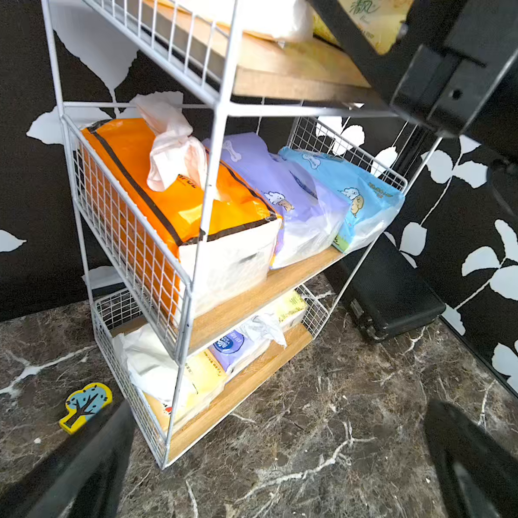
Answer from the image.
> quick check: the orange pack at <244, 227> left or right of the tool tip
Easy: left.
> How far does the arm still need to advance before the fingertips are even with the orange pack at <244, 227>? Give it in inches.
Roughly 4.8 in ahead of the tips.
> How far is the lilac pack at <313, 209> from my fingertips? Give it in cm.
19.6 cm in a straight line.
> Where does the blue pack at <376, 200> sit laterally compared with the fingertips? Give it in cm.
Roughly 10.4 cm to the right.
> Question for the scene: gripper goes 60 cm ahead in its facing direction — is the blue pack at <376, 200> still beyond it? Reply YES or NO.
NO.
